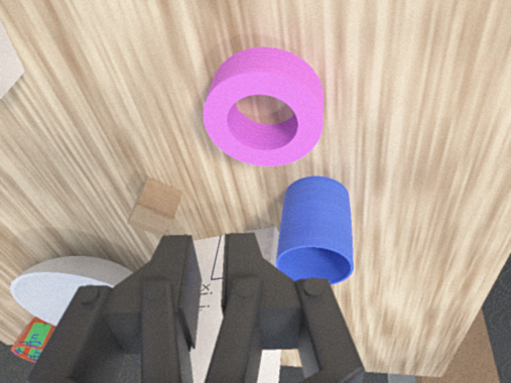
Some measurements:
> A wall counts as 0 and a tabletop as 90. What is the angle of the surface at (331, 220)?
Approximately 1 deg
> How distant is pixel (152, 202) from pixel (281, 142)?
Approximately 3.6 inches
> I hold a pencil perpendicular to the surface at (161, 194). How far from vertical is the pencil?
Approximately 90 deg
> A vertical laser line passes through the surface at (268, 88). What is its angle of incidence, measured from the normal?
Approximately 0 deg
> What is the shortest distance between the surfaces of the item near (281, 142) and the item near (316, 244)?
Approximately 1.2 inches
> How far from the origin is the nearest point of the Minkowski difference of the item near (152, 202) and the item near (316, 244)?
Approximately 2.5 inches
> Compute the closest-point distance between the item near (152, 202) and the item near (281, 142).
Approximately 2.5 inches
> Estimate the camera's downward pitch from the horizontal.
Approximately 40 deg
